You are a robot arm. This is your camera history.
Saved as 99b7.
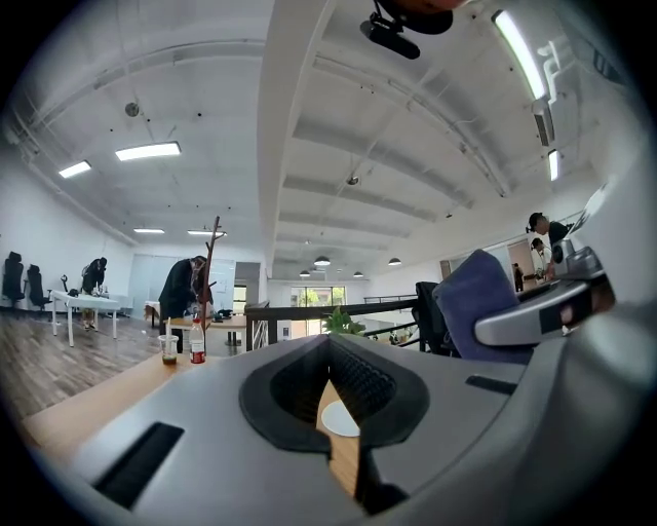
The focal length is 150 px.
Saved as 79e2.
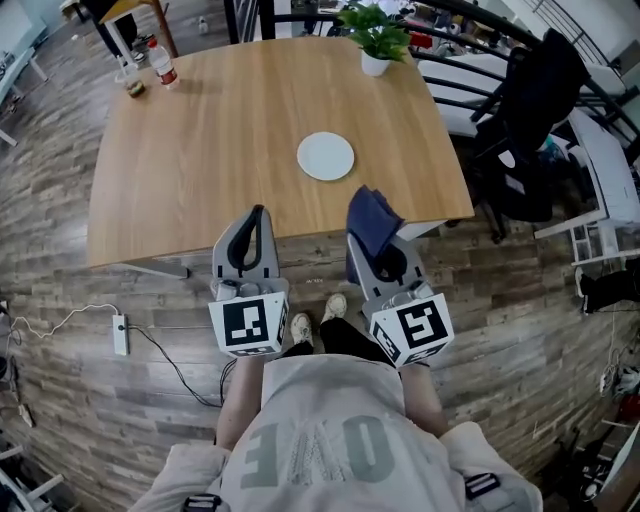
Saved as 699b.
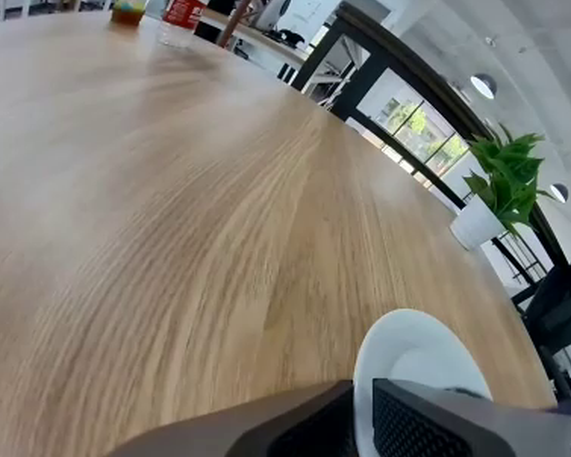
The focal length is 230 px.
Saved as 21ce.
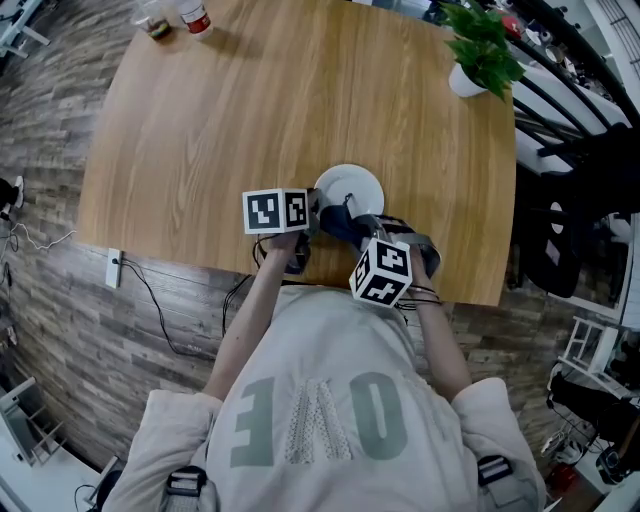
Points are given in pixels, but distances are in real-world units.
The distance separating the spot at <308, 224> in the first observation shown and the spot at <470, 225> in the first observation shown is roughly 18 ft.
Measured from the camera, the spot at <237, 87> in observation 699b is 1 ft away.
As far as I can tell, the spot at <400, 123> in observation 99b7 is 6 ft from the camera.
